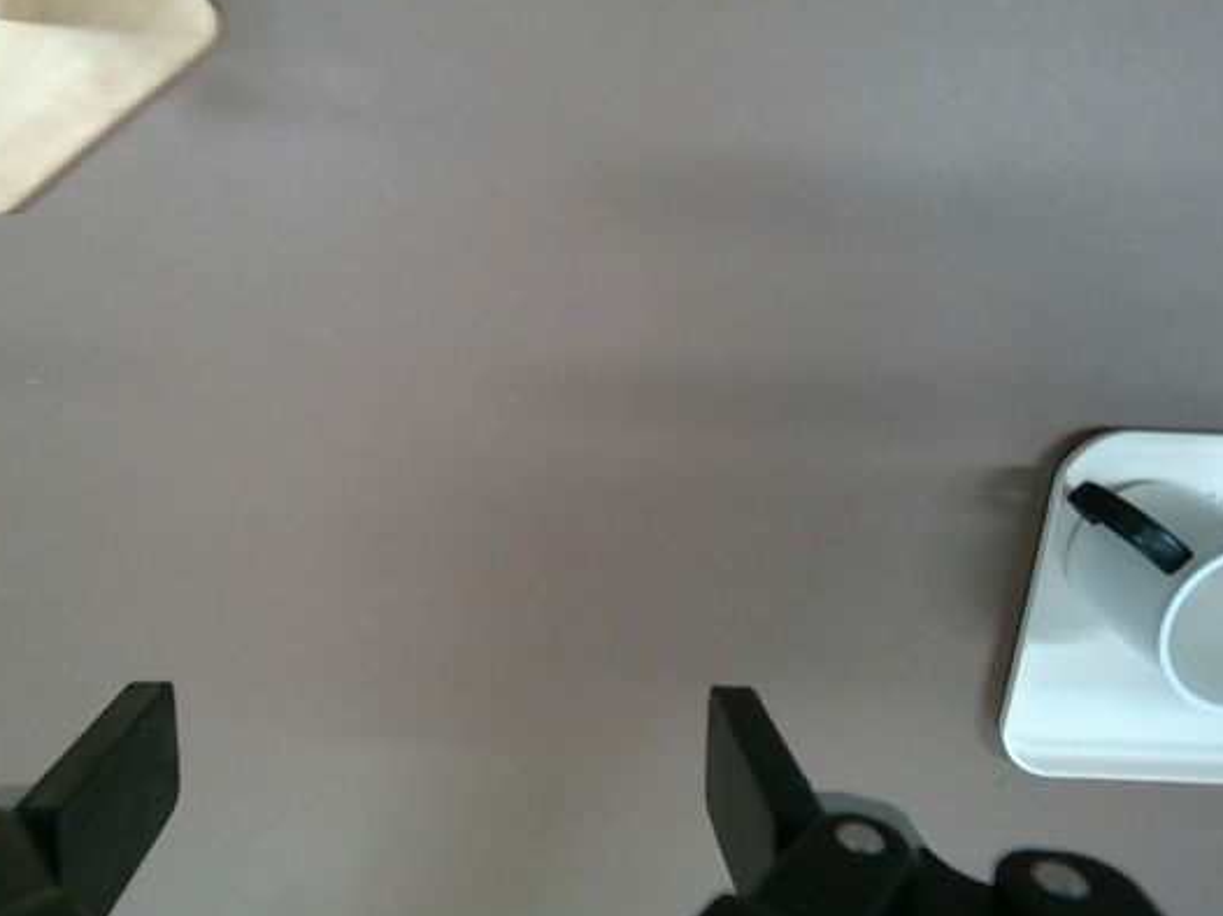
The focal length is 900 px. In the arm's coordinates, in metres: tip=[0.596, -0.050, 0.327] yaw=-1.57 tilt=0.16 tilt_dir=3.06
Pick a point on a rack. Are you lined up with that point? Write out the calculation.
Rack: at (12, 24)
Where the gripper would land: (485, 360)
Gap right in the image ≈ -0.221 m
Gap up in the image ≈ 0.172 m
Image right, in the arm's axes = (cos(yaw), sin(yaw)) = (cos(-1.57), sin(-1.57)) = (0.001, -1.000)
Image up, in the arm's axes = (-sin(yaw), cos(yaw)) = (1.000, 0.001)
Move = gap right × image right + gap up × image up = -0.221 × (0.001, -1.000) + 0.172 × (1.000, 0.001) = (0.172, 0.221) m
Target = tip + move = (0.596, -0.050) + (0.172, 0.221) = (0.768, 0.171) m
Length of the move = √(0.172² + 0.221²) = 0.280 m
Lined up (within 0.02 m)? 0.280 ≥ 0.02, so no
